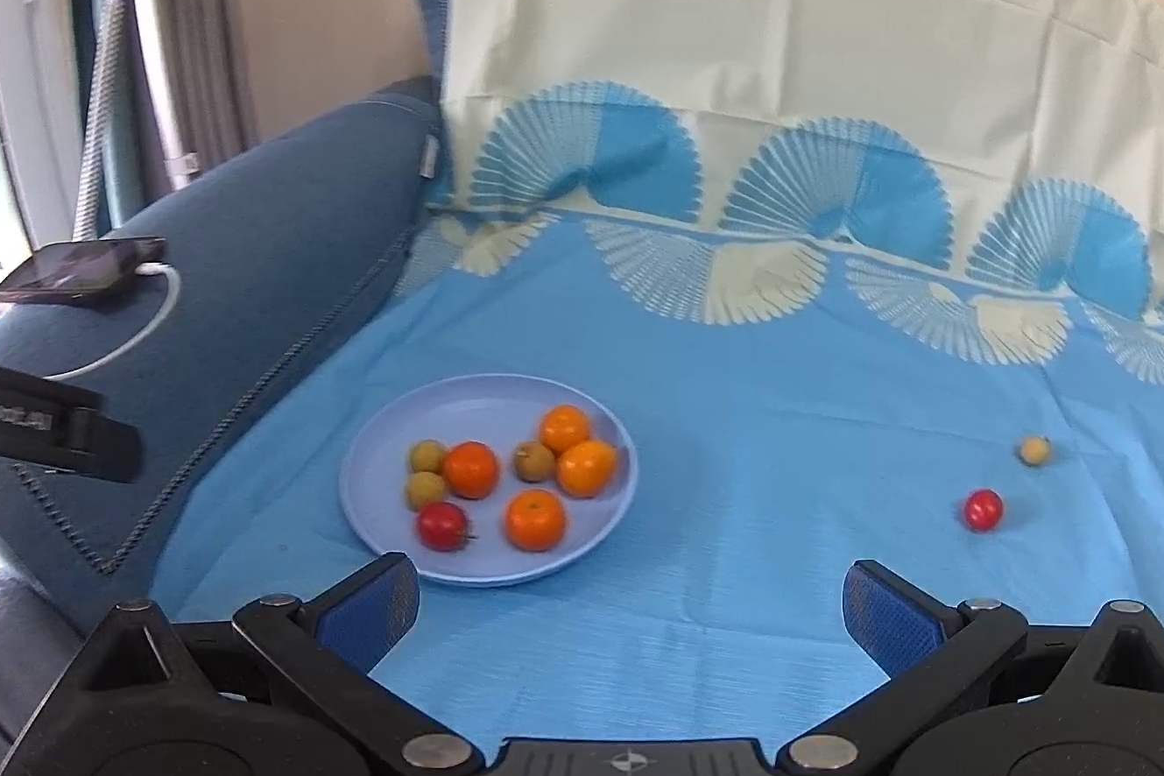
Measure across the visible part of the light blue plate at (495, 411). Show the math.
Actual size ≈ 19.3 cm
Opposite edges: (340, 480), (637, 480)
Size in the image = 637 - 340 = 297 px
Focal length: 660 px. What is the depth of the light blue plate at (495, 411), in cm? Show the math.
Distance from the camera = focal length × actual size / size in the image = 660 × 19.3 / 297 = 42.9 cm
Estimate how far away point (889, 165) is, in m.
0.654
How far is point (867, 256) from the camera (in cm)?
67.7
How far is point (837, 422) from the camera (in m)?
0.498
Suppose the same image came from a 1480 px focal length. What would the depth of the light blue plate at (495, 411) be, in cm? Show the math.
Distance from the camera = focal length × actual size / size in the image = 1480 × 19.3 / 297 = 96.2 cm
